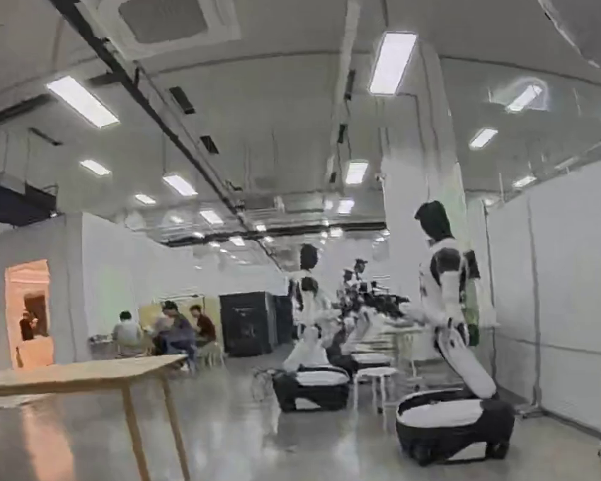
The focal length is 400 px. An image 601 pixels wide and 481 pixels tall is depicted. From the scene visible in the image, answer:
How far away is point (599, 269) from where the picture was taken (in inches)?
82.01

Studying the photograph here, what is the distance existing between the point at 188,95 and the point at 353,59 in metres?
3.041

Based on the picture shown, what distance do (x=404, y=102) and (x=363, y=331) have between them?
12.040ft

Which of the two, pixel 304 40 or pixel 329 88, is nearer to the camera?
pixel 304 40

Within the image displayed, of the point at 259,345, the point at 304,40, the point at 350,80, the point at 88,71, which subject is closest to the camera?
the point at 88,71

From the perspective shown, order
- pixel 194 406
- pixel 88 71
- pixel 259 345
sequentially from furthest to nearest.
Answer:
pixel 259 345
pixel 88 71
pixel 194 406

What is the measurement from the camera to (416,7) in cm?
519.8

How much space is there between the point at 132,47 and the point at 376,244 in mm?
6294

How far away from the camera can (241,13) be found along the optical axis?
17.365 ft

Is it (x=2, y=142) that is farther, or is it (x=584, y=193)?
(x=2, y=142)

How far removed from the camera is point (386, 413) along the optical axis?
2.873 metres

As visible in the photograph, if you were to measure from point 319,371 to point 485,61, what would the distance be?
6.013m

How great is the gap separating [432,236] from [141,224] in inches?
307.16

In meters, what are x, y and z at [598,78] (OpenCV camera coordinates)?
(5.341, -3.476, 5.963)

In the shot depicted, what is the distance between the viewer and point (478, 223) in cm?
399.1

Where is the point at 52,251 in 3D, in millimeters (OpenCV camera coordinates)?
(-4516, -59, 6555)

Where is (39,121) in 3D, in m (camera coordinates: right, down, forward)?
(-5.070, -2.679, 6.891)

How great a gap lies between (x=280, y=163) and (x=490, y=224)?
6.724 m

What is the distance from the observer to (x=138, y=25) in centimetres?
285.2

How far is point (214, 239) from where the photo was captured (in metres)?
8.327

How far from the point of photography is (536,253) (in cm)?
281.4

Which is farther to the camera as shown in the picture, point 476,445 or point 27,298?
point 27,298

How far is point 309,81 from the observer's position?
7.109 m
